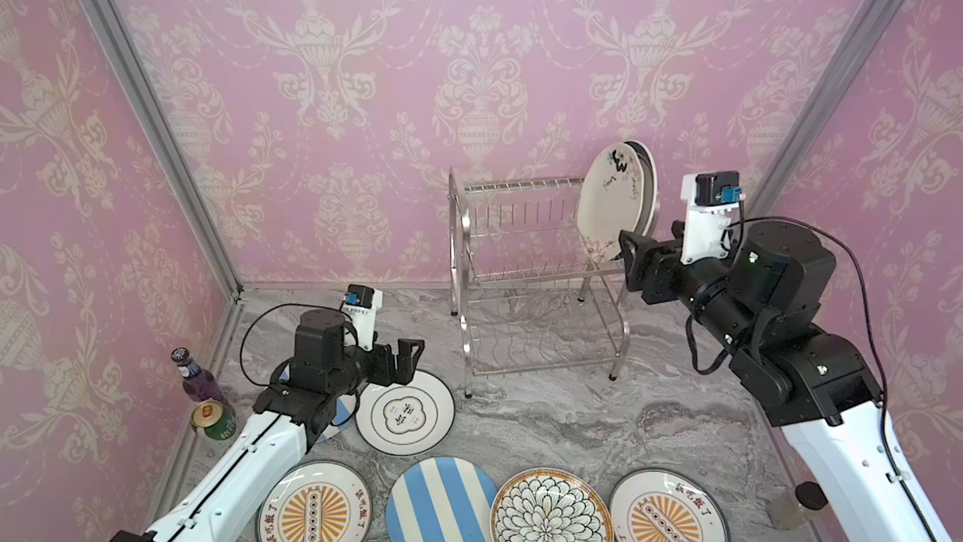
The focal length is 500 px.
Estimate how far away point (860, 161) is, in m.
0.839
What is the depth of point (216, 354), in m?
1.164
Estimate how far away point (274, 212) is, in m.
1.111
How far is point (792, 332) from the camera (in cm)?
46.1
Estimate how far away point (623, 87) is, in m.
0.897
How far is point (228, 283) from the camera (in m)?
1.239
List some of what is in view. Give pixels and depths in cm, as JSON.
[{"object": "green drink can", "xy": [217, 420], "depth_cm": 88.1}, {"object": "blue cream striped plate front", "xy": [441, 514], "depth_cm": 88.2}, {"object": "black white flower pattern plate", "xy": [552, 528], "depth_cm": 86.0}, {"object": "purple drink bottle", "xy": [199, 383], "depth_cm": 89.5}]
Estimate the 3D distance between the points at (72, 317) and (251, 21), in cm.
55.0
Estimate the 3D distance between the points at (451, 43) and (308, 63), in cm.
25.2
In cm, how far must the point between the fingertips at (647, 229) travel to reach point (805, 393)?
28.4
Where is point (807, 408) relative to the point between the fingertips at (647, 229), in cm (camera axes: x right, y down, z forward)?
4.6, 19.2, -21.4
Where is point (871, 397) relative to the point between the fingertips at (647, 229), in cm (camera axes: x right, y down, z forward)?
10.1, 18.3, -21.1
